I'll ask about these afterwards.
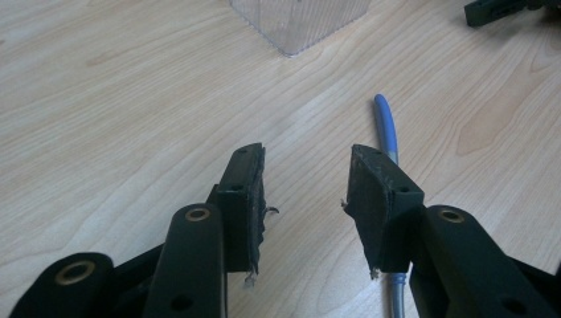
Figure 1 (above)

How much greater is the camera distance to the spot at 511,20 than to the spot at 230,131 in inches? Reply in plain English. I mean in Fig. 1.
Relative to the spot at 230,131, the spot at 511,20 is further back by 3 inches.
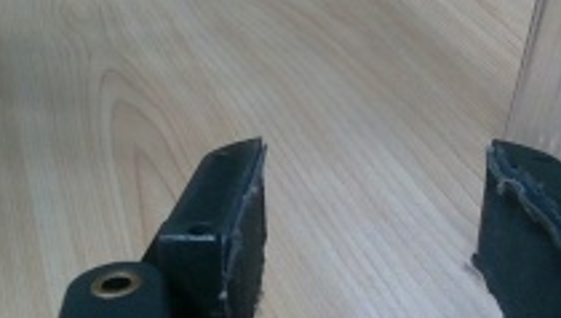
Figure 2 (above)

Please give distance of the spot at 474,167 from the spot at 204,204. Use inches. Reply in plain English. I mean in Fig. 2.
Between the spot at 474,167 and the spot at 204,204, the distance is 8 inches.
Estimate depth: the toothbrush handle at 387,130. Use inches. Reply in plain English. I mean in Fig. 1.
From the look of it, the toothbrush handle at 387,130 is 8 inches from the camera.
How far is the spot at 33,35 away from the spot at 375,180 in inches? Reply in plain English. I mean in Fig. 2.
The spot at 33,35 and the spot at 375,180 sit about 8 inches from each other.
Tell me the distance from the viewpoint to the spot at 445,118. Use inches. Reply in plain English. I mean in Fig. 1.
From where the picture was taken, the spot at 445,118 is about 9 inches away.
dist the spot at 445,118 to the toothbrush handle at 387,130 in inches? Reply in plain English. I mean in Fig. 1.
The segment joining the spot at 445,118 and the toothbrush handle at 387,130 has a length of 2 inches.
